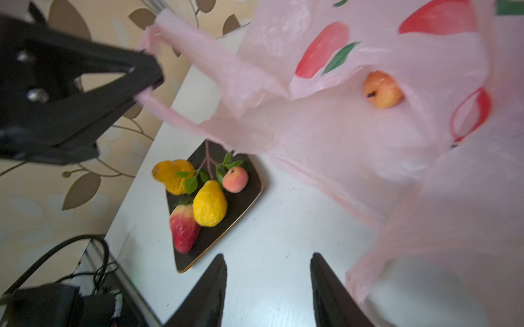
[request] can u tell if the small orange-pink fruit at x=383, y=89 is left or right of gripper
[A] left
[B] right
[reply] [B]
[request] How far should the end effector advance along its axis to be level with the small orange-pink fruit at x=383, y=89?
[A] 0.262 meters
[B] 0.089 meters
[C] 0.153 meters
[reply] [C]
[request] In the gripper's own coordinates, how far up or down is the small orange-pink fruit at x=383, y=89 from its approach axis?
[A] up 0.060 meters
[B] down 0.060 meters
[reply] [A]
